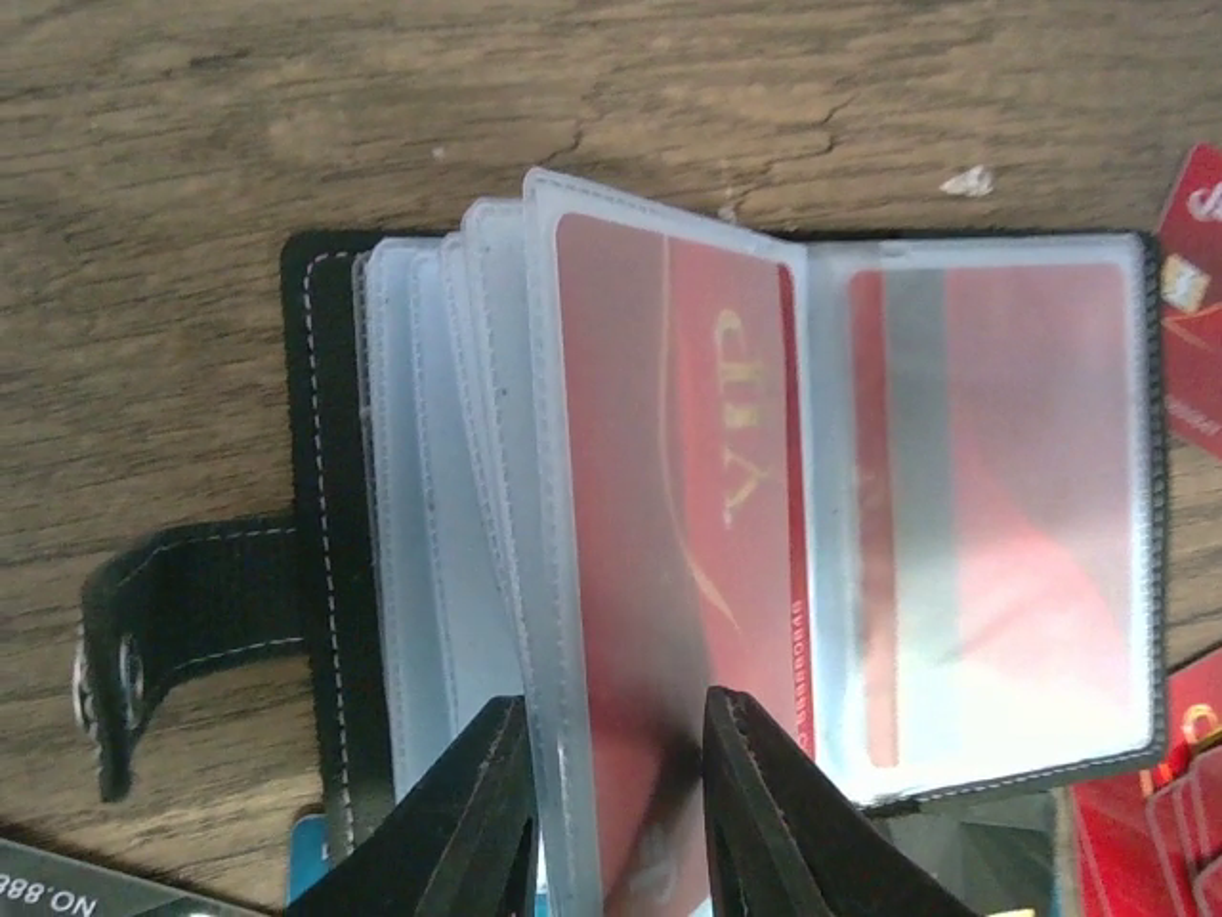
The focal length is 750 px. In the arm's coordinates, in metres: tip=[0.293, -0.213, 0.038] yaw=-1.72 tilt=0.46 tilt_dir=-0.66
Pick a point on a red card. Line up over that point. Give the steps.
Red card: at (1190, 230)
Spot straight below the gripper: (623, 737)
Offset right in the picture ≈ 0.125 m
Offset up in the picture ≈ 0.078 m
Picture right, in the arm's axes = (cos(yaw), sin(yaw)) = (cos(-1.72), sin(-1.72)) = (-0.149, -0.989)
Picture up, in the arm's axes = (-sin(yaw), cos(yaw)) = (0.989, -0.149)
Move = offset right × picture right + offset up × picture up = 0.125 × (-0.149, -0.989) + 0.078 × (0.989, -0.149) = (0.059, -0.135) m
New position = tip + move = (0.293, -0.213) + (0.059, -0.135) = (0.352, -0.348) m
Distance to move = √(0.059² + (-0.135)²) = 0.147 m
Lined up to begin with (within 0.02 m)? 0.147 ≥ 0.02, so no
